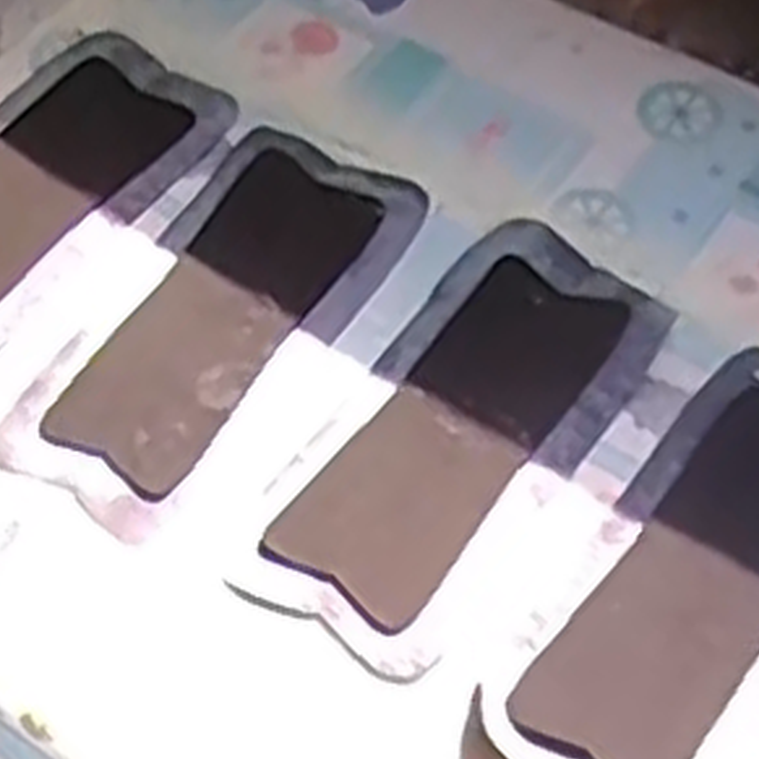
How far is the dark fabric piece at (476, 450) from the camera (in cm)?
62.2
